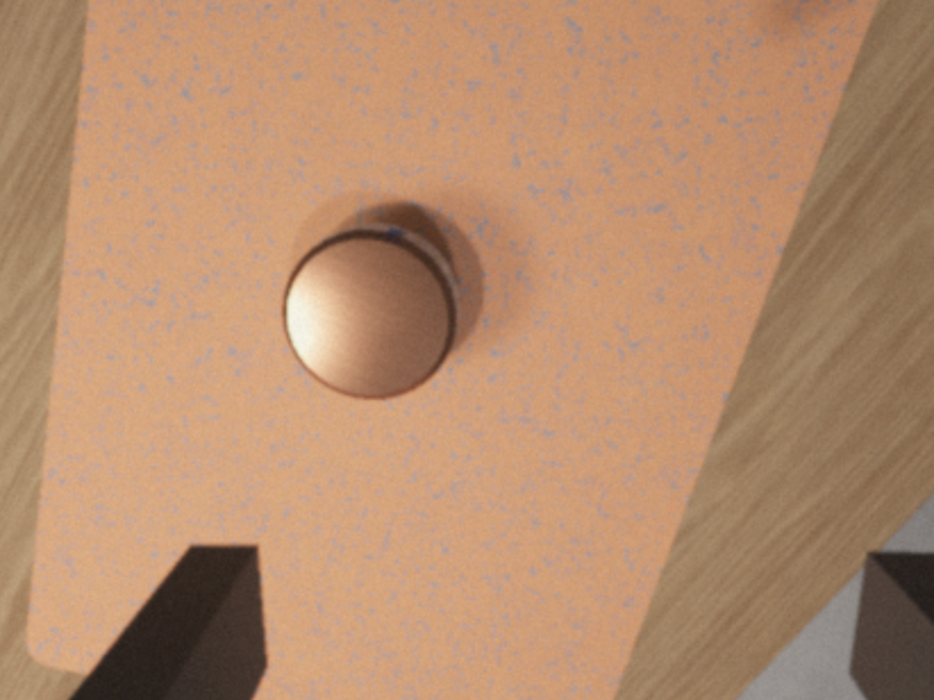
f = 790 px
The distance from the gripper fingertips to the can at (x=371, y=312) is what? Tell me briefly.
Around 10.6 inches, I'd say.

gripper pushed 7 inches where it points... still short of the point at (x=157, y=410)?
yes

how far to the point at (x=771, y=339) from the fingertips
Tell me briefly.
12.8 inches in a straight line.

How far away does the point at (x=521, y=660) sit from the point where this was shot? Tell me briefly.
Maybe 18.9 inches.

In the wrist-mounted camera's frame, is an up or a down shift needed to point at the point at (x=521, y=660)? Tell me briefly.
In the picture, down.

